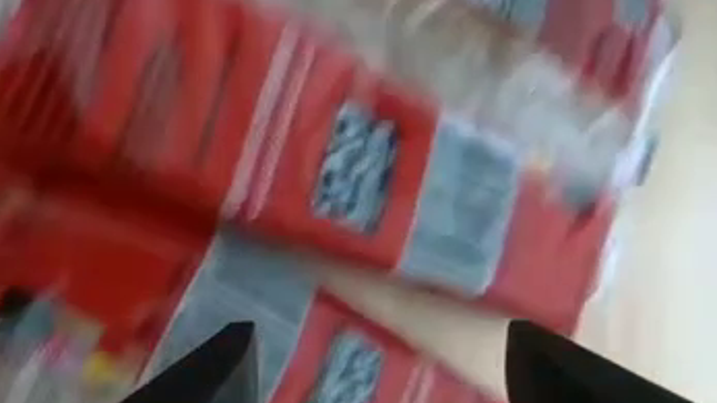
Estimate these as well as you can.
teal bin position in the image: Not in view
the point at (x=83, y=7) distance from lens: 105 millimetres
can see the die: 0
